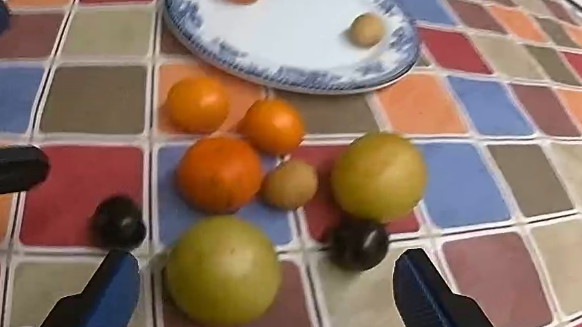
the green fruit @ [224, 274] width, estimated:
0.05 meters
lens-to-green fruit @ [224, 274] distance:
0.16 meters
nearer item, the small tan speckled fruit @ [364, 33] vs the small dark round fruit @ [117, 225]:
The small dark round fruit
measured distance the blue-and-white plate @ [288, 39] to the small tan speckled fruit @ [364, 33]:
0.06 meters
